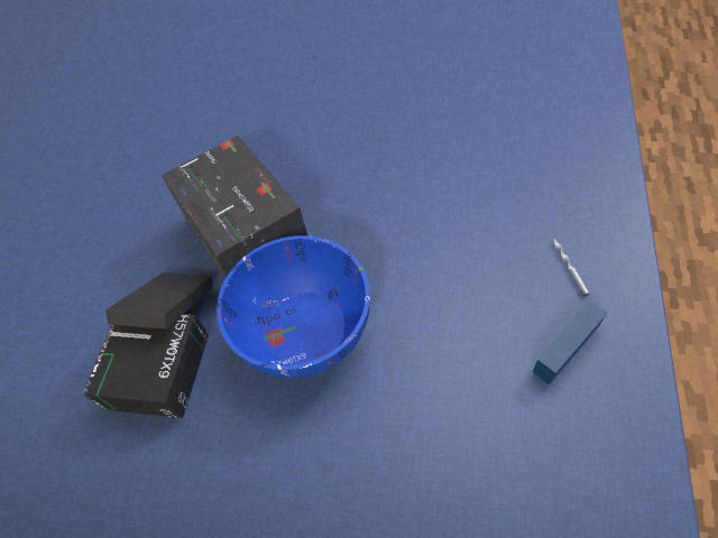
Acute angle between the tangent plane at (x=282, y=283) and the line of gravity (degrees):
36 degrees
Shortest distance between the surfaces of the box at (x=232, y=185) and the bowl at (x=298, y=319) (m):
0.005 metres
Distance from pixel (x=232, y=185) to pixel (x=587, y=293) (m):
0.315 metres
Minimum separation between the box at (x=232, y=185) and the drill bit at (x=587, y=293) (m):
0.219 metres
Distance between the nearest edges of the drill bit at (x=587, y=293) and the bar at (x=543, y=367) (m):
0.017 metres
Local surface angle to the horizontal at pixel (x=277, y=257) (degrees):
78 degrees
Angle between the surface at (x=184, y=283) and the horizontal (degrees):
38 degrees
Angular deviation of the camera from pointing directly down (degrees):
34 degrees
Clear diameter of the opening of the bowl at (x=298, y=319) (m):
0.112 metres
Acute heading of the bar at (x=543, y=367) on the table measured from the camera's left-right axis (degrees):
45 degrees
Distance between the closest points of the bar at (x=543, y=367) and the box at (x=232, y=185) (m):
0.219 metres
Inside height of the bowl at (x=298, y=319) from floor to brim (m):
0.050 metres
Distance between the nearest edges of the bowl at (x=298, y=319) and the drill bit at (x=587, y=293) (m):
0.179 metres
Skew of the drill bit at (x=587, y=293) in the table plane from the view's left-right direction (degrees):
75 degrees
